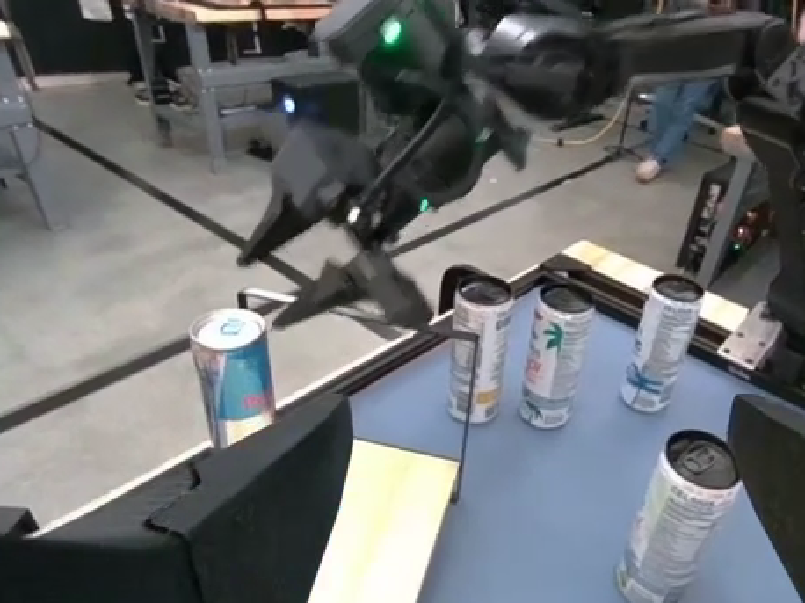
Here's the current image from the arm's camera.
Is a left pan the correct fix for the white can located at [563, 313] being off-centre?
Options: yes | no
no
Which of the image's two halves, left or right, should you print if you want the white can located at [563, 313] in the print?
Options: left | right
right
